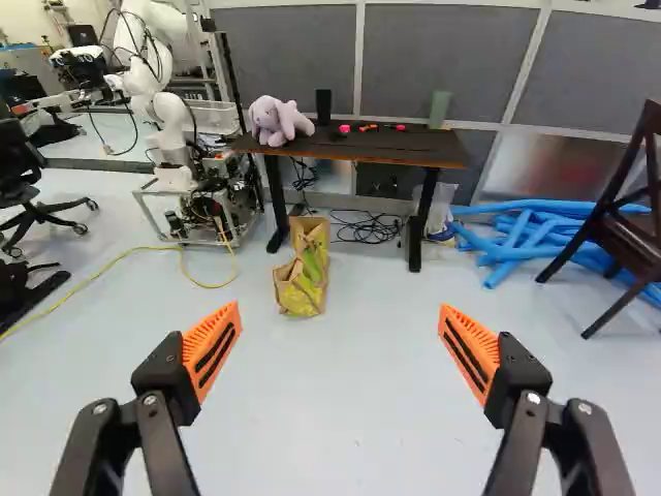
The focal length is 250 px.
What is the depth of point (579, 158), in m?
1.432
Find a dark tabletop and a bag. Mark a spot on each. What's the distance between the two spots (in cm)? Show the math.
Dark tabletop: pixel (382, 147), depth ≈ 112.1 cm
Bag: pixel (303, 272), depth ≈ 109.5 cm
Offset across the image ≈ 67.0 cm
Depth offset = 112.1 − 109.5 = 2.6 cm
Total distance = √(offset across the image² + depth offset²) = √(67.0² + 2.6²) = 67.1 cm
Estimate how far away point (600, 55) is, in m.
1.128
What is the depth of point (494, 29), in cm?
114.6
